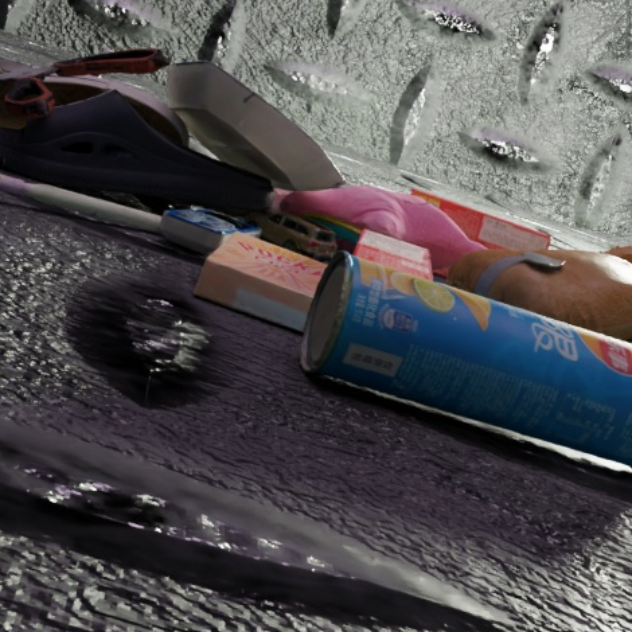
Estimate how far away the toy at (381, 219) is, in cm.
115.4
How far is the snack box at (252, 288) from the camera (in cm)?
83.3
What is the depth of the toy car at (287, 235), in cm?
105.5
